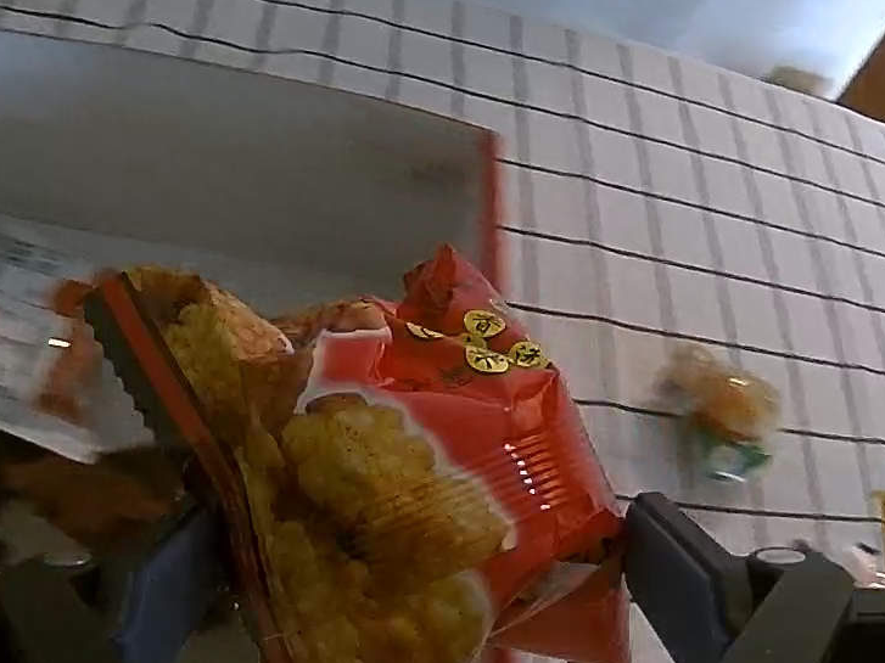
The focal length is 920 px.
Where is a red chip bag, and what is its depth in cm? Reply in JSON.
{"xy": [403, 467], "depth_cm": 12.1}
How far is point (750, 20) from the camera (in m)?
1.271
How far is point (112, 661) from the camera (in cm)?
7.7
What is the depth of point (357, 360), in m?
0.134
